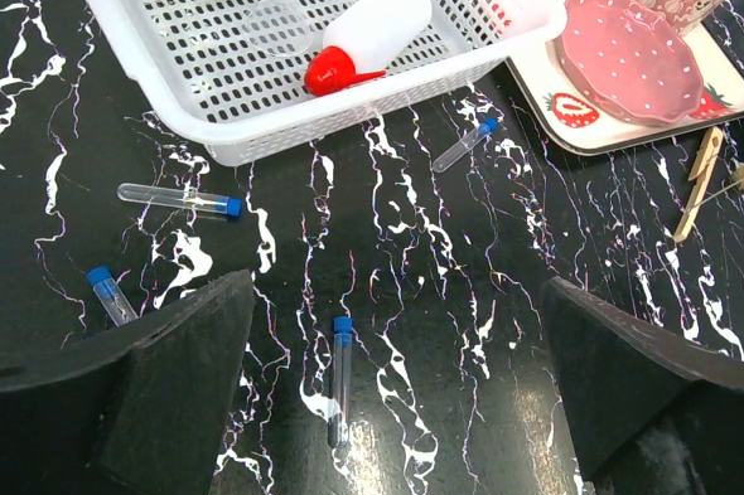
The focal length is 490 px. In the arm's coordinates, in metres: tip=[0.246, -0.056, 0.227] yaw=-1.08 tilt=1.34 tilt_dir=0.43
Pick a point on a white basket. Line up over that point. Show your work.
White basket: pixel (233, 98)
Where the gripper would land: (310, 386)
Error right in the picture ≈ -0.087 m
Error up in the picture ≈ 0.223 m
Picture right, in the arm's axes = (cos(yaw), sin(yaw)) = (cos(-1.08), sin(-1.08)) = (0.471, -0.882)
Picture up, in the arm's axes = (-sin(yaw), cos(yaw)) = (0.882, 0.471)
Move = error right × picture right + error up × picture up = -0.087 × (0.471, -0.882) + 0.223 × (0.882, 0.471) = (0.156, 0.182) m
New position = tip + move = (0.246, -0.056) + (0.156, 0.182) = (0.402, 0.126) m
Length of the move = √(0.156² + 0.182²) = 0.240 m
Lined up already (within 0.02 m)? 0.240 ≥ 0.02, so no
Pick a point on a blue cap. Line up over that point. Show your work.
Blue cap: pixel (98, 275)
Where the gripper would land: (310, 386)
Error right in the picture ≈ -0.146 m
Error up in the picture ≈ 0.061 m
Picture right, in the arm's axes = (cos(yaw), sin(yaw)) = (cos(-1.08), sin(-1.08)) = (0.471, -0.882)
Picture up, in the arm's axes = (-sin(yaw), cos(yaw)) = (0.882, 0.471)
Move = error right × picture right + error up × picture up = -0.146 × (0.471, -0.882) + 0.061 × (0.882, 0.471) = (-0.015, 0.158) m
New position = tip + move = (0.246, -0.056) + (-0.015, 0.158) = (0.231, 0.102) m
Length of the move = √((-0.015)² + 0.158²) = 0.159 m
Lined up already (within 0.02 m)? 0.159 ≥ 0.02, so no
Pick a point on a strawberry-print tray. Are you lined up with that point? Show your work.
Strawberry-print tray: pixel (573, 121)
Where the gripper would land: (310, 386)
Error right in the picture ≈ 0.247 m
Error up in the picture ≈ 0.282 m
Picture right, in the arm's axes = (cos(yaw), sin(yaw)) = (cos(-1.08), sin(-1.08)) = (0.471, -0.882)
Picture up, in the arm's axes = (-sin(yaw), cos(yaw)) = (0.882, 0.471)
Move = error right × picture right + error up × picture up = 0.247 × (0.471, -0.882) + 0.282 × (0.882, 0.471) = (0.365, -0.085) m
New position = tip + move = (0.246, -0.056) + (0.365, -0.085) = (0.611, -0.141) m
Length of the move = √(0.365² + (-0.085)²) = 0.375 m
Lined up (within 0.02 m)? 0.375 ≥ 0.02, so no
